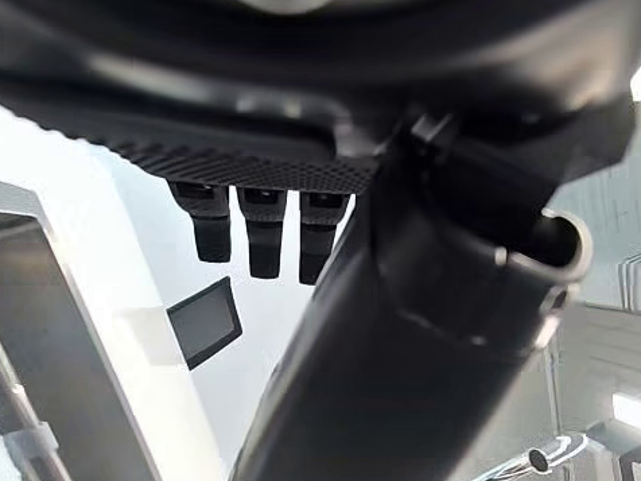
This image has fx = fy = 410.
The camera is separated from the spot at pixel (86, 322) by 37.0 centimeters.
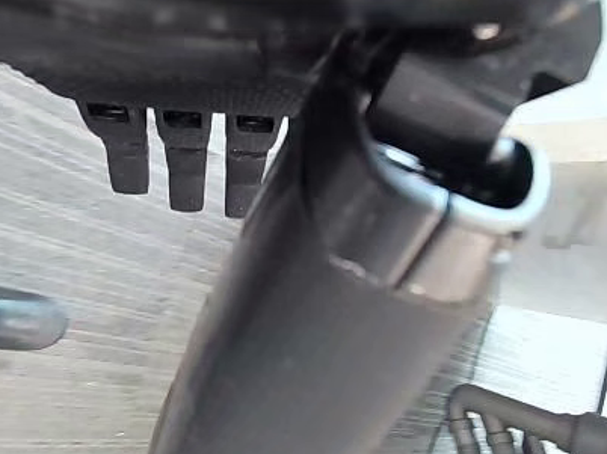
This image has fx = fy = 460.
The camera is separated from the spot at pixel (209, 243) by 78.0 centimeters.
